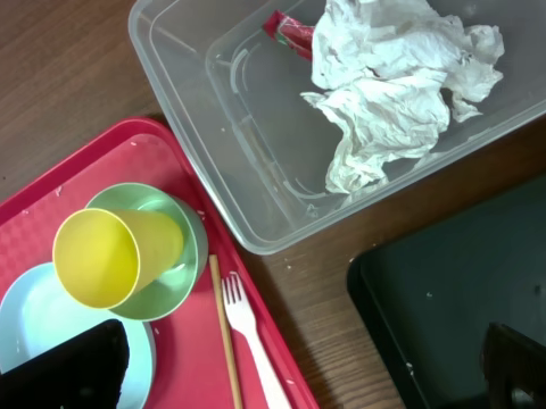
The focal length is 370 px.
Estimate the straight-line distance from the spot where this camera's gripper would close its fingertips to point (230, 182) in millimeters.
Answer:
176

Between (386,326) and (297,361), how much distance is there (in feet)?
0.295

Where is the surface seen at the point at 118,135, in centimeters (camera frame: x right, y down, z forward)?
(-14.6, -6.6, 36.4)

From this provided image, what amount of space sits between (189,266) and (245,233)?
4.63 inches

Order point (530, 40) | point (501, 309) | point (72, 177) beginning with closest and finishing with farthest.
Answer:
1. point (530, 40)
2. point (501, 309)
3. point (72, 177)

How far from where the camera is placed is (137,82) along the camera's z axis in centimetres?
36.5

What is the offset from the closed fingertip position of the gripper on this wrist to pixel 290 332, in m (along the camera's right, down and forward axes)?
(0.009, 0.084, 0.248)

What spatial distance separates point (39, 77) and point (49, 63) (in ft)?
0.064

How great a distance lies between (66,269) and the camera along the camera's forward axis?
29.8 cm

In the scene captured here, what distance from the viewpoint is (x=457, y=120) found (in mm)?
271

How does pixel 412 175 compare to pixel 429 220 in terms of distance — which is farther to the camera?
pixel 429 220

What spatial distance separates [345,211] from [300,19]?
0.182 metres

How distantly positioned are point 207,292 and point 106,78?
0.231 meters

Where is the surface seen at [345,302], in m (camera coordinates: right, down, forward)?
(0.065, 0.088, 0.326)

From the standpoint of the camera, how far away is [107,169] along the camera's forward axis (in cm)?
37.8

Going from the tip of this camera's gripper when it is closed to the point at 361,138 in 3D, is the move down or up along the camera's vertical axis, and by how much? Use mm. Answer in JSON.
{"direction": "up", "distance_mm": 87}

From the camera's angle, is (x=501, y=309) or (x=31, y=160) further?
(x=31, y=160)

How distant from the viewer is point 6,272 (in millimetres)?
426

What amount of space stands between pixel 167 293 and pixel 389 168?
0.720ft

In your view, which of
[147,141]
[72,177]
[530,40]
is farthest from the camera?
[72,177]

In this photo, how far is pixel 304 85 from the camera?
1.034 feet

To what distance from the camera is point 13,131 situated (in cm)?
41.2

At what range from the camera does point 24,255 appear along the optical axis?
41.7cm

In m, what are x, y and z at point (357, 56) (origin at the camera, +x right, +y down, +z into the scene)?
(0.063, -0.110, 0.269)

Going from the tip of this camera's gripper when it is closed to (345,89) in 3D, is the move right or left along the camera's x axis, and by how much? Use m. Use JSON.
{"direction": "right", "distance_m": 0.048}

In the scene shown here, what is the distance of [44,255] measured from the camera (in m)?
0.409
